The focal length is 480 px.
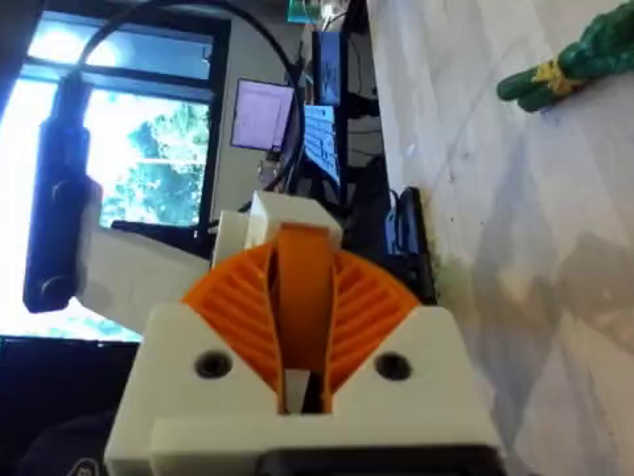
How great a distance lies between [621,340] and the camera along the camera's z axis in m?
0.236

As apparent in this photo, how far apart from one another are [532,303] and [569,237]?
0.047 m

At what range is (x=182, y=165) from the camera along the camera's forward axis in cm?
248.7

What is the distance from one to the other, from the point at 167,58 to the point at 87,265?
2.523 m

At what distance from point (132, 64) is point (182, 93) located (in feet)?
0.998

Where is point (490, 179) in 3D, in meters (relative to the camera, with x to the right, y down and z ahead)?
(0.125, -0.043, 0.356)

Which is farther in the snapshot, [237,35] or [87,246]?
[237,35]

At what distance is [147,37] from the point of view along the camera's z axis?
8.319 ft

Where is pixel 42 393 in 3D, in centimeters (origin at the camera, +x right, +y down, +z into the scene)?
(-85.8, 48.7, 147.1)

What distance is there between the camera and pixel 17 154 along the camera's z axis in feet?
7.128

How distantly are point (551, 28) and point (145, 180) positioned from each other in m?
2.367

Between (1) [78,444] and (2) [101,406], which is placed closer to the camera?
(1) [78,444]

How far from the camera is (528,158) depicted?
1.039ft

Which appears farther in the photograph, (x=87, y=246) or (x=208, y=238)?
(x=208, y=238)

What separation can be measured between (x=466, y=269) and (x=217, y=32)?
8.364ft

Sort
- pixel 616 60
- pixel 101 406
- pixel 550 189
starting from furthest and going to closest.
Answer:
pixel 101 406 → pixel 550 189 → pixel 616 60

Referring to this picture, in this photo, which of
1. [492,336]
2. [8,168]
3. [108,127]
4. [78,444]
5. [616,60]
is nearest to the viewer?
[616,60]

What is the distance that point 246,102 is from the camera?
66.27 inches

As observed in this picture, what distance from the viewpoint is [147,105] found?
98.88 inches

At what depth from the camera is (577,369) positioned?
0.260 m

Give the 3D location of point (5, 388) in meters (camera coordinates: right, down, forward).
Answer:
(-0.964, 0.466, 1.450)

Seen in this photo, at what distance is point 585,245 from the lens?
264 millimetres

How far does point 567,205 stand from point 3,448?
5.443ft
